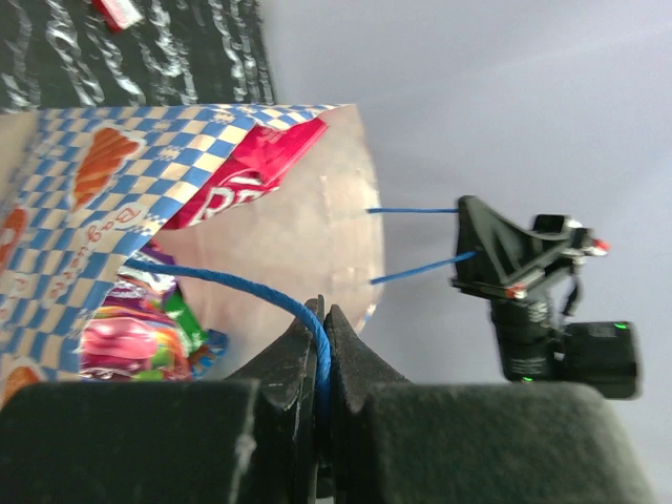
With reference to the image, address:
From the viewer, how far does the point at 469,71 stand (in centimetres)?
65.2

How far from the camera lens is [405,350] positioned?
0.833 m

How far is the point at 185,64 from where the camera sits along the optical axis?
54.8 centimetres

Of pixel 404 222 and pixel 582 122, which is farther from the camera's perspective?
pixel 404 222

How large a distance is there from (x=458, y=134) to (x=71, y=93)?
0.545 metres

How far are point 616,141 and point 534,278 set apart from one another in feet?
1.224

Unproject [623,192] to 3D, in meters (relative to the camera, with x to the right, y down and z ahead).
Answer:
(0.434, -0.092, 0.600)

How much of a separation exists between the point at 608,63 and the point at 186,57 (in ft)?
1.929

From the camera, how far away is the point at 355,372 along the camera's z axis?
0.264 ft

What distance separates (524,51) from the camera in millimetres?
617

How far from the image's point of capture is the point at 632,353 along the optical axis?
1.186 feet

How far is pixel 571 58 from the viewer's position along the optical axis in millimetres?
594

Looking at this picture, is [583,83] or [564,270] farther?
[583,83]

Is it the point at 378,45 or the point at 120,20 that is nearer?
the point at 120,20

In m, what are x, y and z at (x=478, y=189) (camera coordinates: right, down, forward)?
(0.251, -0.109, 0.687)

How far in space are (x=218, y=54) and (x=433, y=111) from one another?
351mm

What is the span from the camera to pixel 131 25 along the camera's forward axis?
478 mm
